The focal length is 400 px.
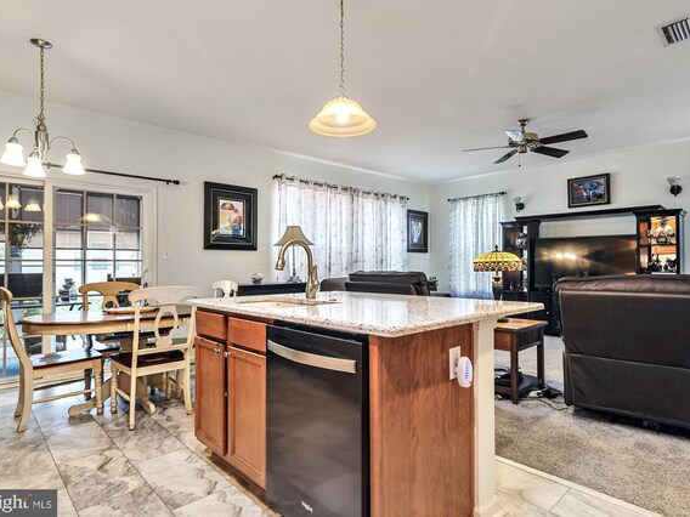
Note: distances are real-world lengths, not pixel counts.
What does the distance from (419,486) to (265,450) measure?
75 cm

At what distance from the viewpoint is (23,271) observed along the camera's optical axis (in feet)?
13.3

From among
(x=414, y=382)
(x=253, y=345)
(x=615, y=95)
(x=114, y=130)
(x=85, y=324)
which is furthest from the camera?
(x=114, y=130)

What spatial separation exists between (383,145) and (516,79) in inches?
88.5

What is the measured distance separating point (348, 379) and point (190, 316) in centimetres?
226

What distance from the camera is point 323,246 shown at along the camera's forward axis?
6.25 m

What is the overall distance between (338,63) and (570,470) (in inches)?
125

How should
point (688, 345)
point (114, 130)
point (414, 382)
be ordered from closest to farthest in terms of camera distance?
point (414, 382)
point (688, 345)
point (114, 130)

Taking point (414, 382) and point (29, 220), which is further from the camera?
point (29, 220)

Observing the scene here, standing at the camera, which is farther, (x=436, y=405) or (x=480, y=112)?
(x=480, y=112)

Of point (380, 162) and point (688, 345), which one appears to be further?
point (380, 162)

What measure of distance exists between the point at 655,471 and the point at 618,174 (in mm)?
4941

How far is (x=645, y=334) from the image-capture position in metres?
2.53

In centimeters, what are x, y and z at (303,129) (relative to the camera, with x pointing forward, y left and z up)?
(483, 49, 154)

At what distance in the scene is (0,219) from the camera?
3.94 m

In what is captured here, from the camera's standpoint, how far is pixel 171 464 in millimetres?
2336

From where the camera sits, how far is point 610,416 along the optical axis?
9.27 feet

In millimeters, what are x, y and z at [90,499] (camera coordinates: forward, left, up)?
(1996, 1220, -1159)

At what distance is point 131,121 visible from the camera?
15.1 ft

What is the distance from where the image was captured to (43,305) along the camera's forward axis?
413 cm

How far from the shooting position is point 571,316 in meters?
2.82

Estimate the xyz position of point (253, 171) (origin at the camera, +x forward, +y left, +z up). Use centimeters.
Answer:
(557, 124, 118)

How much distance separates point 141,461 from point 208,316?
920mm
